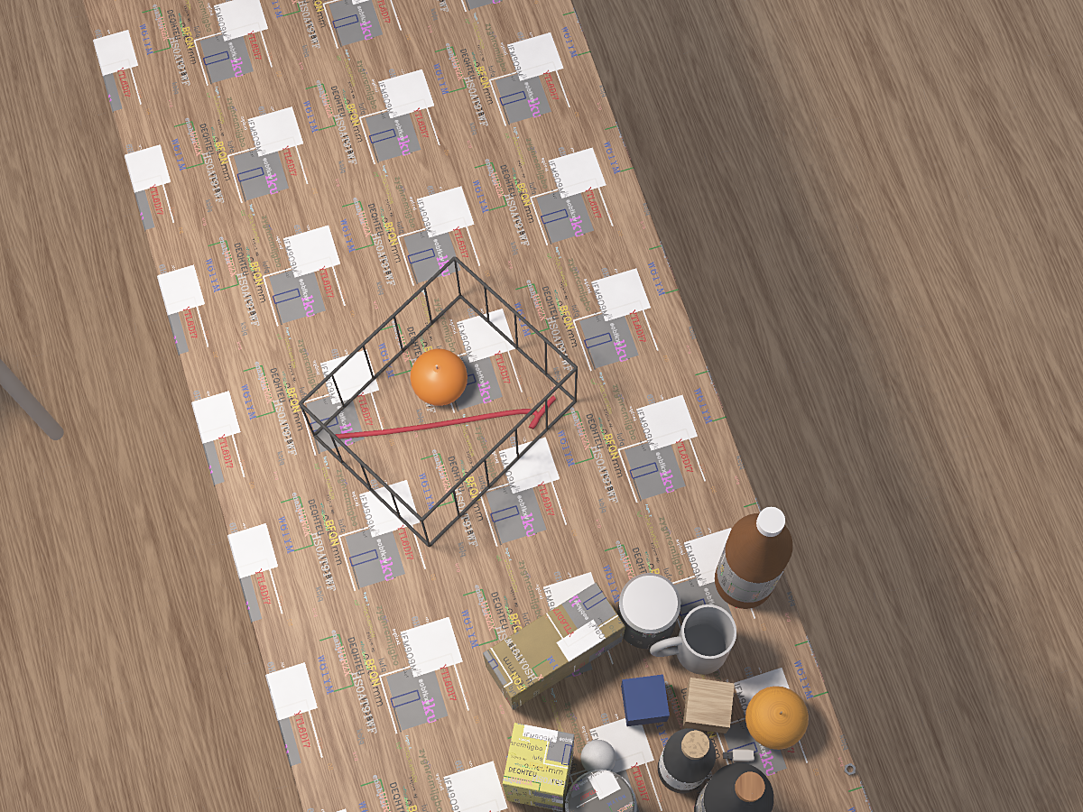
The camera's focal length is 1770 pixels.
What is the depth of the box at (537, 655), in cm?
211.6
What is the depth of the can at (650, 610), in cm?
210.7
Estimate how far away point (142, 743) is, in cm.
303.0
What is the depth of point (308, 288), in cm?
236.8
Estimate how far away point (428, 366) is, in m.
2.26
